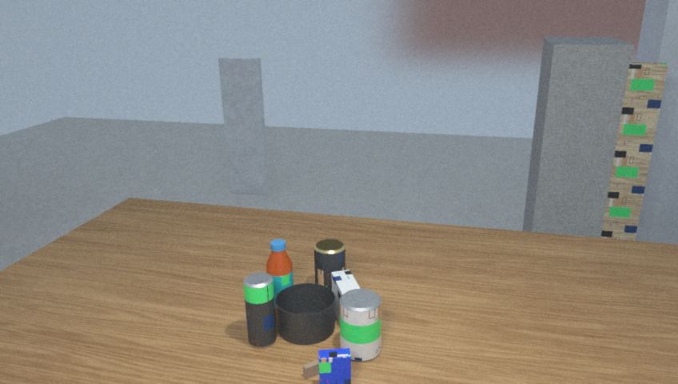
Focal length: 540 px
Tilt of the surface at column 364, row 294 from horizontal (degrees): 0°
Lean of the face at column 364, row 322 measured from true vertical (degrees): 0°
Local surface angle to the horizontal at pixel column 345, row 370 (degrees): 90°
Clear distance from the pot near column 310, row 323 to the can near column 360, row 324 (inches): 1.2 inches
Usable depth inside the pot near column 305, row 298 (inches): 2.5 inches
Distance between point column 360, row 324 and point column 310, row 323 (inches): 4.3 inches
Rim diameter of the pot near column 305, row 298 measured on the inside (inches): 4.4 inches
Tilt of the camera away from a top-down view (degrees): 70°
